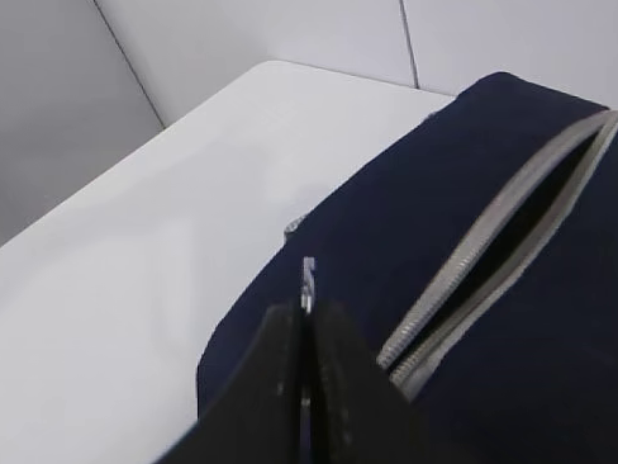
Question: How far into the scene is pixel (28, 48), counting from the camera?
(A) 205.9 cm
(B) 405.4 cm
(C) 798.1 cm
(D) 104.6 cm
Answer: D

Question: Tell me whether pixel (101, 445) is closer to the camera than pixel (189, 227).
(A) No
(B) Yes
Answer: B

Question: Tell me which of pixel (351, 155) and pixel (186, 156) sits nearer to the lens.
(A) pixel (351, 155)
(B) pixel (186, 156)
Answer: A

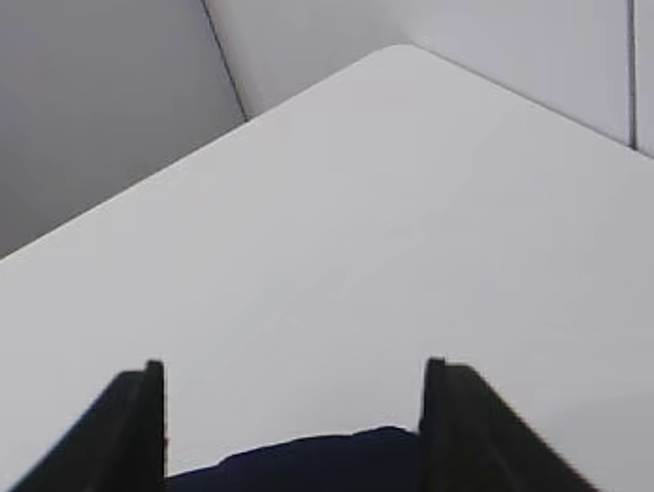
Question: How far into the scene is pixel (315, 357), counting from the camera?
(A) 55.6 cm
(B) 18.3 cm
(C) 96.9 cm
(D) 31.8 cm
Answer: A

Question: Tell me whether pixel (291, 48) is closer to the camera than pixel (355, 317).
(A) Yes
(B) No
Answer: B

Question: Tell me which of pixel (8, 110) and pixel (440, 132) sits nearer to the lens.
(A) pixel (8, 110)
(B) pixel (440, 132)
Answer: B

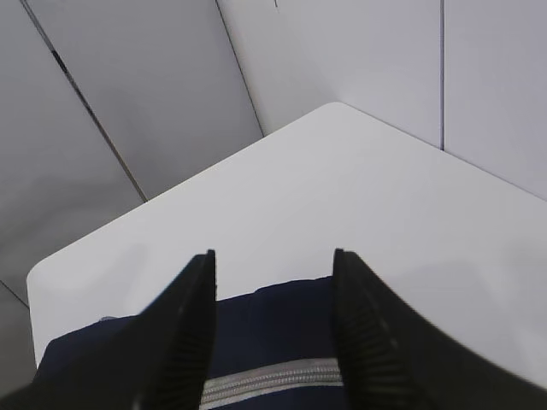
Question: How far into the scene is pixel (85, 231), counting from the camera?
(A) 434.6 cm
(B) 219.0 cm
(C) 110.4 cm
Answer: C

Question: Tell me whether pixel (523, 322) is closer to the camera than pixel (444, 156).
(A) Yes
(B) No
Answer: A

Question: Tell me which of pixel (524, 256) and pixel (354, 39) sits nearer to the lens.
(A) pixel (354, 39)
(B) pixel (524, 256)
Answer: B

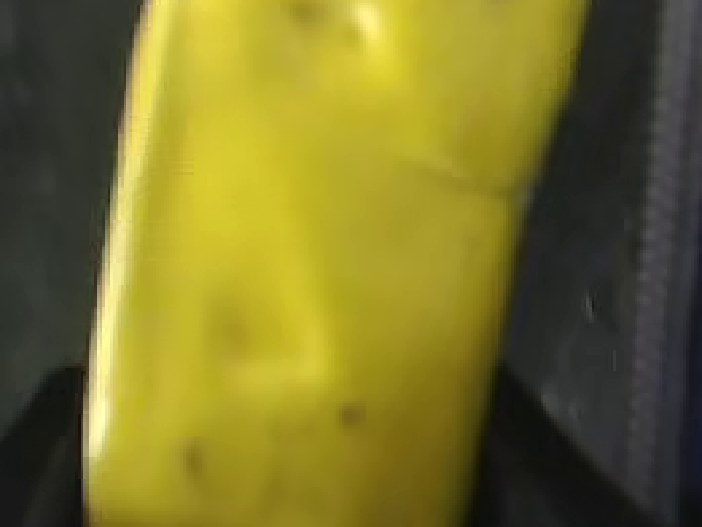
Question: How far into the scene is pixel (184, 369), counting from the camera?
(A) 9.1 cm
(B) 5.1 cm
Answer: A

